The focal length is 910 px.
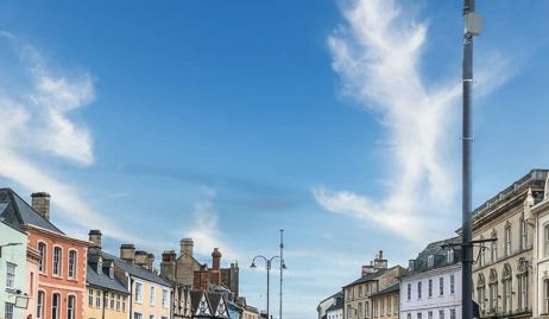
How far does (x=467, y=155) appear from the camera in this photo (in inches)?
593

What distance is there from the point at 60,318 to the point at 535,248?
93.2 feet

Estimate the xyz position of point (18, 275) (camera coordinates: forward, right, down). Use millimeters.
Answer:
(45625, -12879, 5867)

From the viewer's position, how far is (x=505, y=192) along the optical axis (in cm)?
6270

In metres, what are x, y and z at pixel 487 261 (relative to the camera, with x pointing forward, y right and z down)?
(63.79, 15.00, 7.20)

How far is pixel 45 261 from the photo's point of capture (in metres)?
52.7

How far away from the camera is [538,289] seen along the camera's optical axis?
167 ft

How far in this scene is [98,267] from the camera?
68.0 meters

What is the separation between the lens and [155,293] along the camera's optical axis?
78277 millimetres

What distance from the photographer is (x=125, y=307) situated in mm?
69215

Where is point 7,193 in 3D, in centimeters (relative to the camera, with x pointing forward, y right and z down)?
(5024, -1470, 192)

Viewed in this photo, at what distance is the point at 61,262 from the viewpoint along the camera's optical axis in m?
54.7

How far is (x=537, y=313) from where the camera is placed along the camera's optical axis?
5087cm
